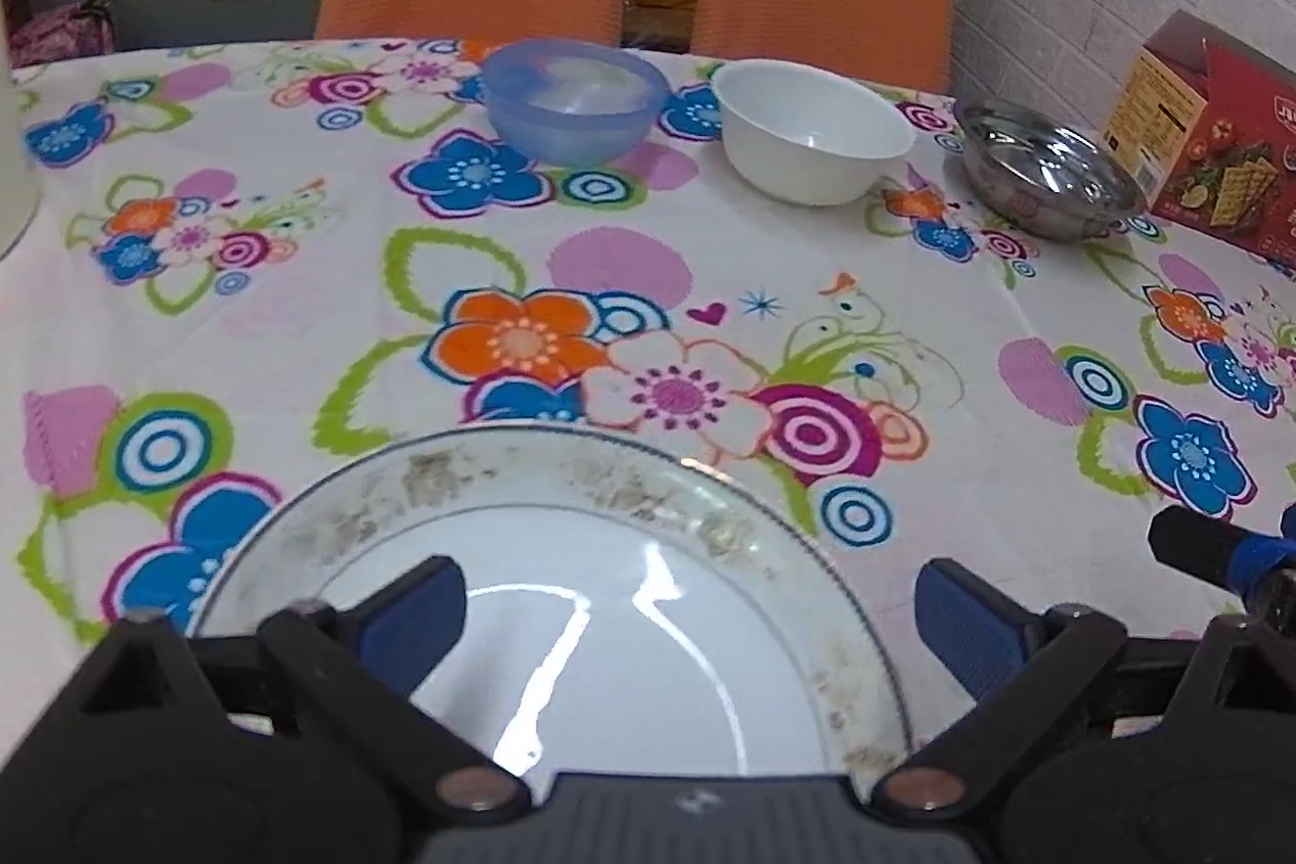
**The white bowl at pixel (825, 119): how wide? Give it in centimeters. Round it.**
9 centimetres.

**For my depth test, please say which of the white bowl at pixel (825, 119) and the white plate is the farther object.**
The white bowl.

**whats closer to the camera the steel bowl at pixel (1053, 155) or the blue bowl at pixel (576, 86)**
The blue bowl.

